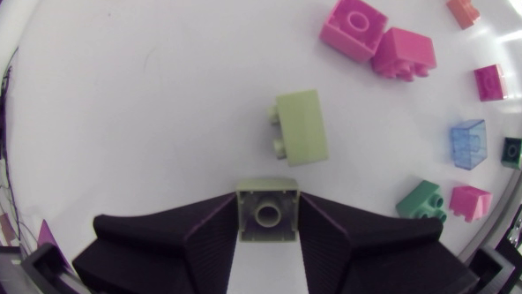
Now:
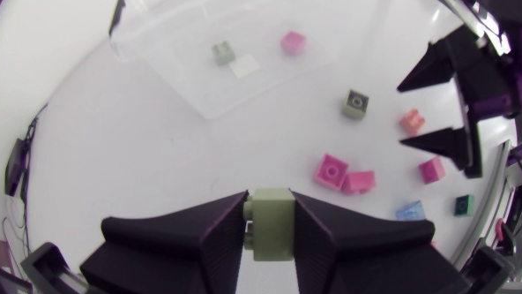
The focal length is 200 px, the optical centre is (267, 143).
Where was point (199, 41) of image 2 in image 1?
out of view
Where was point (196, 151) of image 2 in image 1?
[134, 17]
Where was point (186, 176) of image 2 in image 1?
[117, 54]
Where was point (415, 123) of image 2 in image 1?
[470, 10]
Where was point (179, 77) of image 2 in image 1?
out of view
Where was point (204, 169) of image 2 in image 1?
[139, 38]
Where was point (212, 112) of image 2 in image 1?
out of view
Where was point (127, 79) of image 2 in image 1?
out of view
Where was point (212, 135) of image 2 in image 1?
out of view
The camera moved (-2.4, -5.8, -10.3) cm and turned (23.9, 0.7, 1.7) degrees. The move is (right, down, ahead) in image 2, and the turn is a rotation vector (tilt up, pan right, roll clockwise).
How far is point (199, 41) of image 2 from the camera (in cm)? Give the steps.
In image 1: out of view, so can't triangulate
Depth by eye ~ 13.1 cm
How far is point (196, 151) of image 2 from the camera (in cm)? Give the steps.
In image 1: (134, 17)
Lens distortion: too large to triangulate
Depth by eye ~ 25.2 cm
